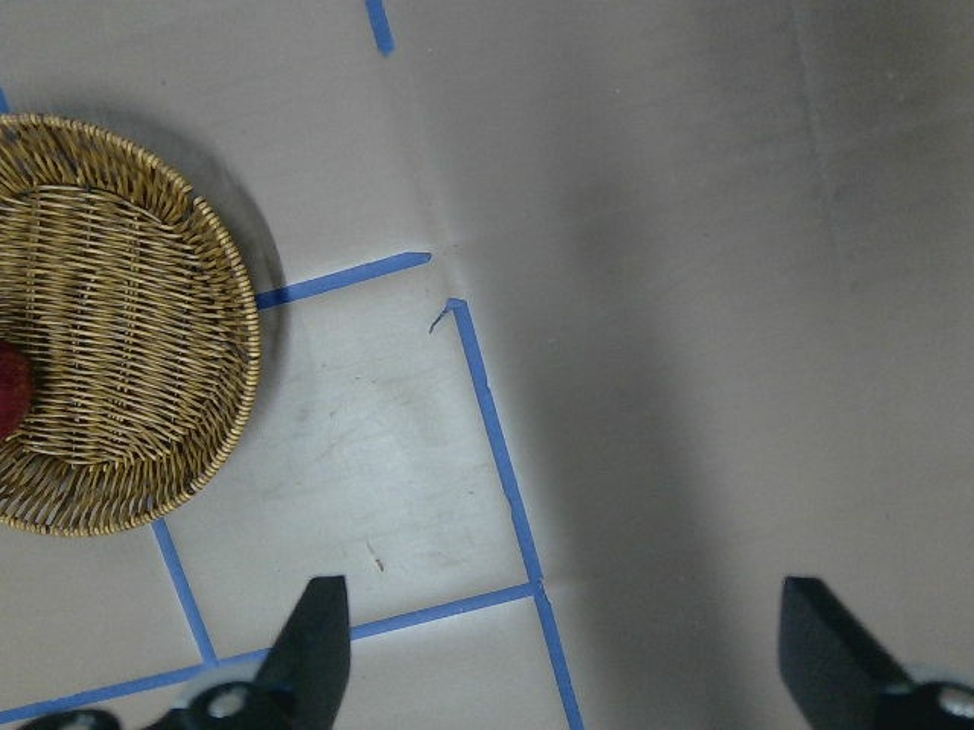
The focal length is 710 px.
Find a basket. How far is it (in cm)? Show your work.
Location: (130, 311)
Endpoints: (130, 142), (130, 526)
Size in pixels = 526 - 142 = 384 px
Physical size ≈ 22.3 cm
Depth = focal length * physical size / size in pixels = 710 * 22.3 / 384 = 41.2 cm
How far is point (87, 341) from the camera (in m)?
0.44
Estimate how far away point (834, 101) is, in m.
0.42
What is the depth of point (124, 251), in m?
0.43
